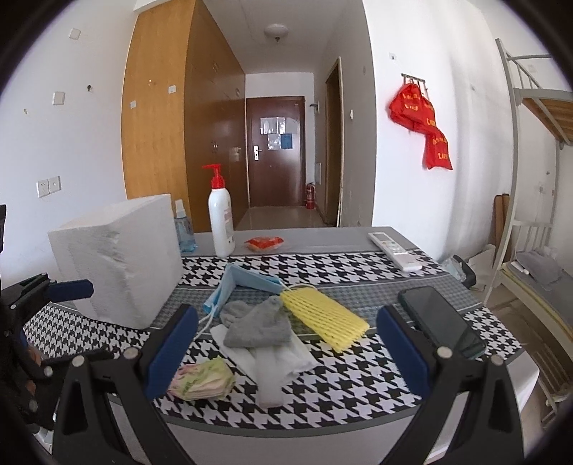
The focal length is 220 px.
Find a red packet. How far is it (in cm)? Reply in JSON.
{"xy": [265, 243], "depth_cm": 47.5}
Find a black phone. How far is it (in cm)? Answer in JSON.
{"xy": [441, 322], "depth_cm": 23.2}
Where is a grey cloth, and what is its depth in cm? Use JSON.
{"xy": [260, 324], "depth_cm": 24.6}
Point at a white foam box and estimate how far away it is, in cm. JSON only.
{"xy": [118, 258], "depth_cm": 20.7}
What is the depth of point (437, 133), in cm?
106.3
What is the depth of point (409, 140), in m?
1.172
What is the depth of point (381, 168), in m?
1.257
